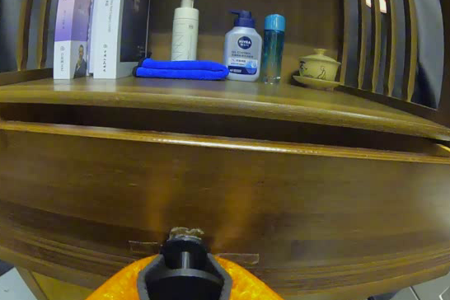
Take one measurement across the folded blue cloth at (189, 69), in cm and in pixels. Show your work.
True span ≈ 13.5 cm
Edge pixels: (137, 67), (229, 71)
Span in pixels = sqrt((229 - 137)^2 + (71 - 67)^2) = 92 px
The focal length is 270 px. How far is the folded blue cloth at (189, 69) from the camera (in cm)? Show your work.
Depth = focal length * true span / span in pixels = 270 * 13.5 / 92 = 39.6 cm
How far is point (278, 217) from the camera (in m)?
0.14
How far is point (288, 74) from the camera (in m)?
0.51
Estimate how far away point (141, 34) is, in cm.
43.0
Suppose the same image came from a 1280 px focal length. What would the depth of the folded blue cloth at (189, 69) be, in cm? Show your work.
Depth = focal length * true span / span in pixels = 1280 * 13.5 / 92 = 187.8 cm
